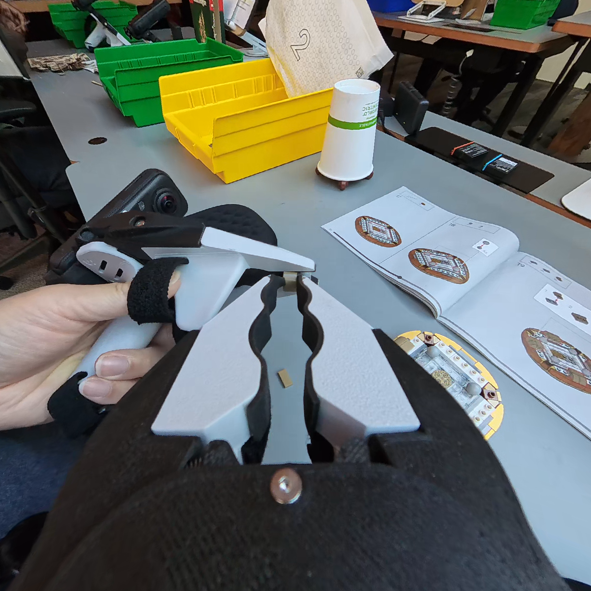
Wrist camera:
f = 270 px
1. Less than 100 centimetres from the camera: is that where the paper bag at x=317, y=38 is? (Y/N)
Y.
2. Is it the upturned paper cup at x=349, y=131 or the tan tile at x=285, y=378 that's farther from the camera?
upturned paper cup
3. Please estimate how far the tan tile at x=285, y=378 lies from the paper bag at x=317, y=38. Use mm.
548
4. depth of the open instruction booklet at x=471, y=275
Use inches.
12.2
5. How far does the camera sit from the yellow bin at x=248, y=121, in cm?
38.7
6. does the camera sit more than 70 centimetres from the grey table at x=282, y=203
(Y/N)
N.
